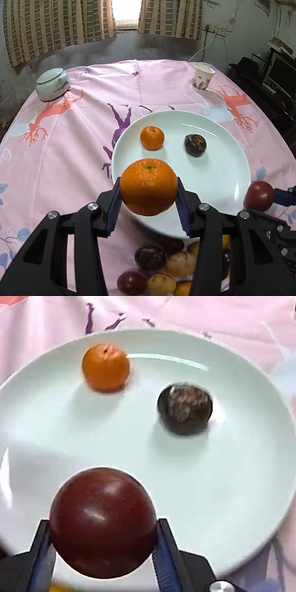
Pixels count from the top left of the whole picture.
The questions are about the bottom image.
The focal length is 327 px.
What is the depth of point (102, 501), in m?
0.11
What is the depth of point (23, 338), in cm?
38.5
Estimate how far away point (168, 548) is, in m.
0.10
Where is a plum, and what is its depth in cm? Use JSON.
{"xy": [103, 515], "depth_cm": 10.4}
